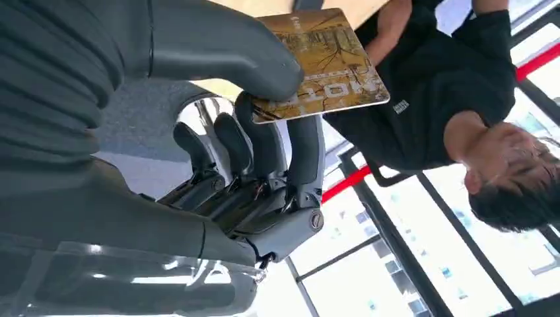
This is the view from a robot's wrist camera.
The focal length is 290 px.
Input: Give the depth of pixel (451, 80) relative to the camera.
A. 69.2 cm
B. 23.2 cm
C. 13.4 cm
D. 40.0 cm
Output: A
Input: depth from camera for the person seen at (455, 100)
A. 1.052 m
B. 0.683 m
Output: B
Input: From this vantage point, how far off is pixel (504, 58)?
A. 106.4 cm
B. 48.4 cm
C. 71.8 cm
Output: C
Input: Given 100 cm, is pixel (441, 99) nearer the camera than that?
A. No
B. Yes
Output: B
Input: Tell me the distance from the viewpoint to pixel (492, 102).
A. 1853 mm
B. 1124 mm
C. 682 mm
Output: C
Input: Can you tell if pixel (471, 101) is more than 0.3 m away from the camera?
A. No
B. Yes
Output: B
